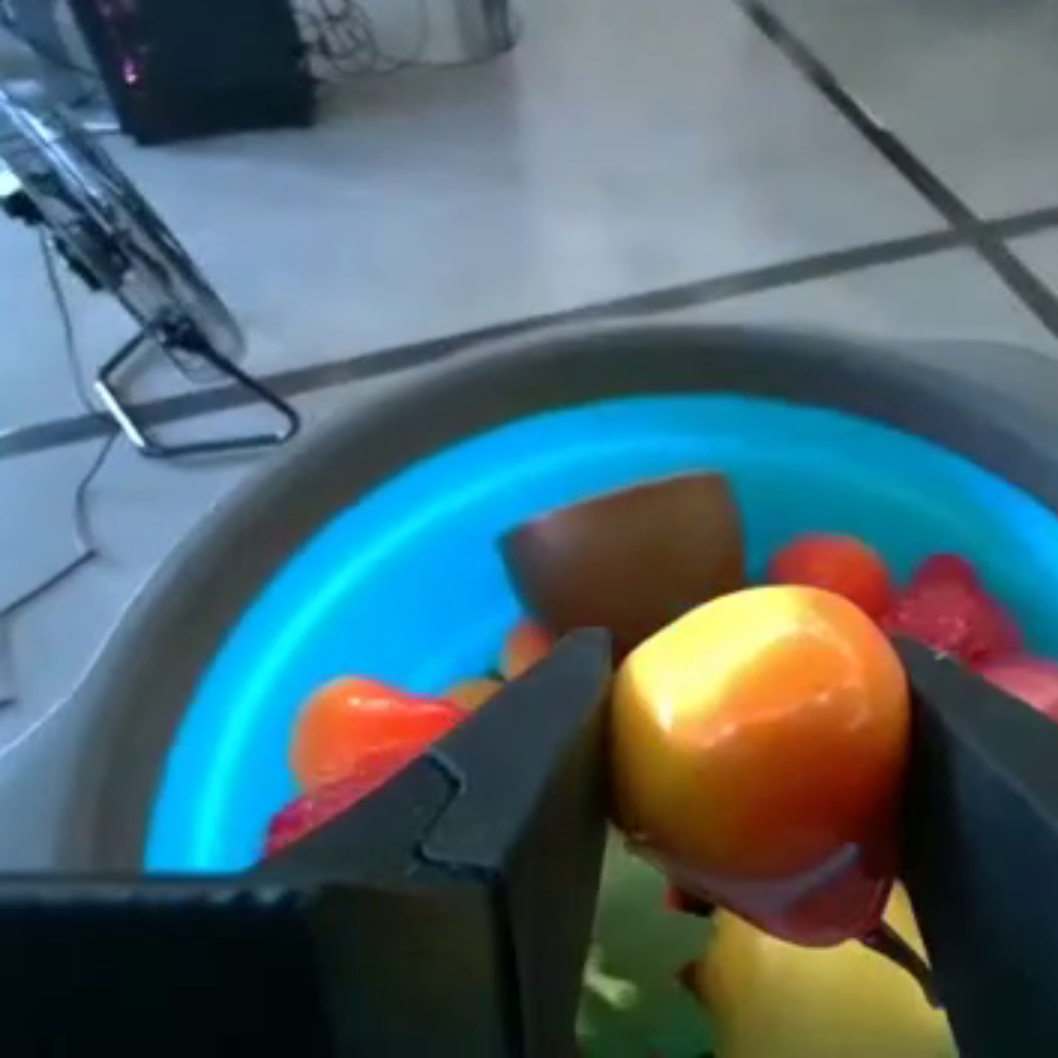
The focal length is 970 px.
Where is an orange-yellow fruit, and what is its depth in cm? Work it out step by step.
Pixel: (765, 714)
Endpoints: (759, 588), (759, 927)
Size in the image = 927 - 588 = 339 px
Actual size ≈ 3.2 cm
Distance from the camera = focal length × actual size / size in the image = 970 × 3.2 / 339 = 9.2 cm
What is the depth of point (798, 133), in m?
2.561
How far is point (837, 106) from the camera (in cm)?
266.7
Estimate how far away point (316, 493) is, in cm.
19.4
